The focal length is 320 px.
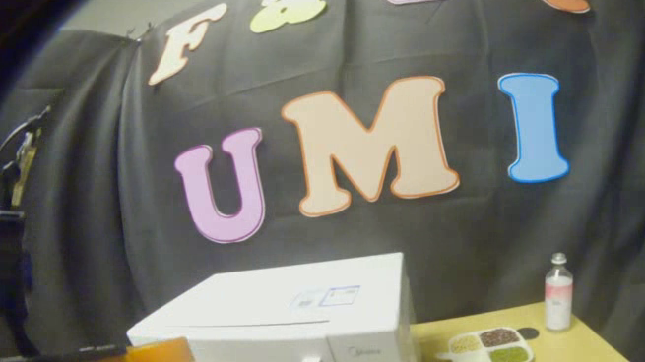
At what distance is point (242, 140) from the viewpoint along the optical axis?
2.526 ft

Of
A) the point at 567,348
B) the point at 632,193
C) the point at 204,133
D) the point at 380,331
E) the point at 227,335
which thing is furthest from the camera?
the point at 204,133

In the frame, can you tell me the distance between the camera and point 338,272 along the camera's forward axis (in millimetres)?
473

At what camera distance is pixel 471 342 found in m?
0.485

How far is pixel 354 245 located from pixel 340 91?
0.394 m

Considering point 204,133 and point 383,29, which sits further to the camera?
point 204,133

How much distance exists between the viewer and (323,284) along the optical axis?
0.434 meters

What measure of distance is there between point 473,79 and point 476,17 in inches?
8.22

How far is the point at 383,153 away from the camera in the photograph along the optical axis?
668 millimetres

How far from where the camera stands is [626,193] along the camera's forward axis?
0.497 metres

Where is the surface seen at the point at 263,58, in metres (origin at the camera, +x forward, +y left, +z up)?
(0.769, 0.182, 0.365)

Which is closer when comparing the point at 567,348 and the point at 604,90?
the point at 567,348

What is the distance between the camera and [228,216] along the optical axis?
78.1 centimetres

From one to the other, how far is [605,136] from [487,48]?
364mm

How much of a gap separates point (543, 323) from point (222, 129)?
927 millimetres

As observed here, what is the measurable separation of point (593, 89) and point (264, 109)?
0.788 meters

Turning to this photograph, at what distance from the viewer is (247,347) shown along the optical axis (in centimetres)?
30.9

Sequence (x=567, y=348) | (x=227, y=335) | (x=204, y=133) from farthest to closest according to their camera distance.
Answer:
(x=204, y=133), (x=567, y=348), (x=227, y=335)

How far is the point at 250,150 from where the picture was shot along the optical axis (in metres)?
0.763

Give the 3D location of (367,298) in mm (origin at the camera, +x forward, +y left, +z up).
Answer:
(348, -49, -158)

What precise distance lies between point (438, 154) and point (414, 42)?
0.316 m

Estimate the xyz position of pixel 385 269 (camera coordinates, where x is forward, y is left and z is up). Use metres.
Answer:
(0.448, -0.092, -0.149)
